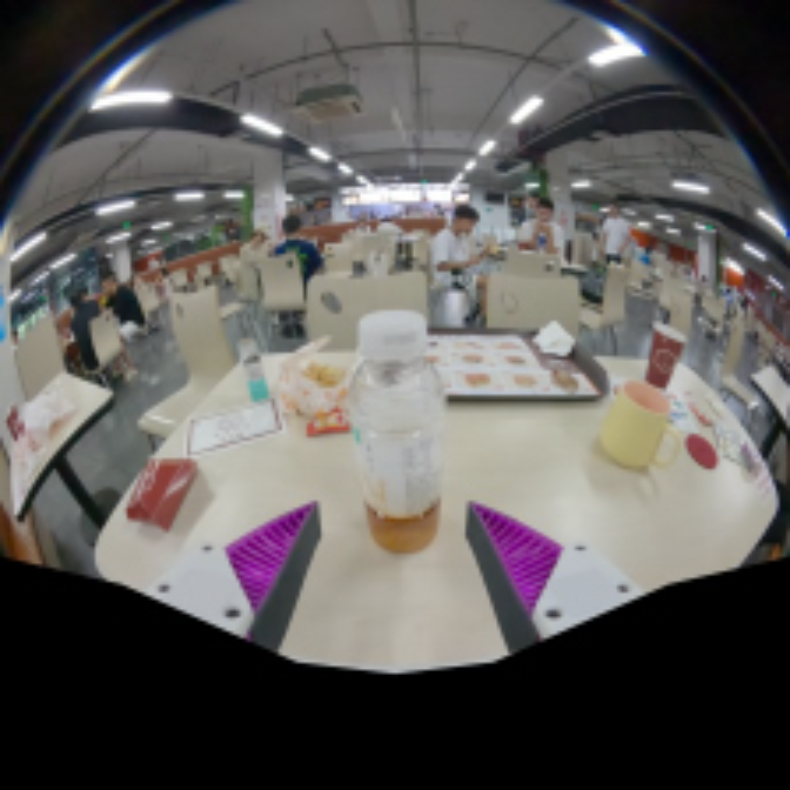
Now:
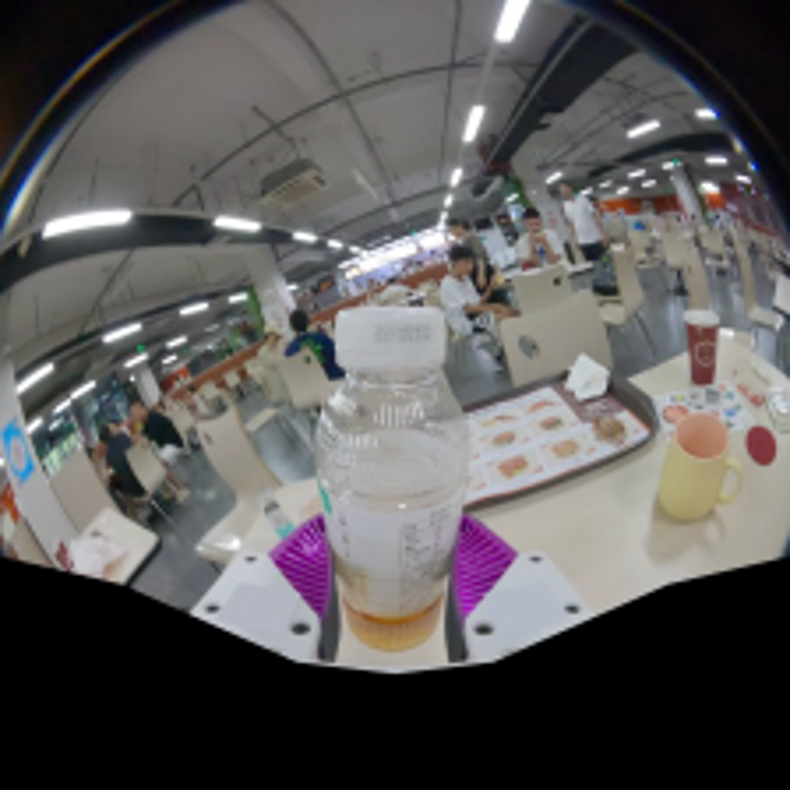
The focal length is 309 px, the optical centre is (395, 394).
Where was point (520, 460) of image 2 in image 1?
[484, 376]
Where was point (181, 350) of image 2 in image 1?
[163, 235]
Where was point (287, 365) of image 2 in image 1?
[268, 264]
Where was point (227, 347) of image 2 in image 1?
[207, 240]
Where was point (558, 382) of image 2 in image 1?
[528, 336]
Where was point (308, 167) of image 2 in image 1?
[350, 93]
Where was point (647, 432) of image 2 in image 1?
[597, 392]
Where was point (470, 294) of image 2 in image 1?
[462, 252]
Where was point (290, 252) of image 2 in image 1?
[300, 164]
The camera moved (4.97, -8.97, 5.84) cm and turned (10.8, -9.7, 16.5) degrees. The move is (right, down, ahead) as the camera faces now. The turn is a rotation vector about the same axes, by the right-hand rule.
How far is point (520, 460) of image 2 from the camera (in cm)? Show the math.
Same point in image 1: (484, 376)
Lens distortion: too large to triangulate
Estimated depth ≈ 43.0 cm
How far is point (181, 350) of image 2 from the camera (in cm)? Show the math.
Same point in image 1: (163, 235)
Lens distortion: too large to triangulate
Estimated depth ≈ 647.3 cm
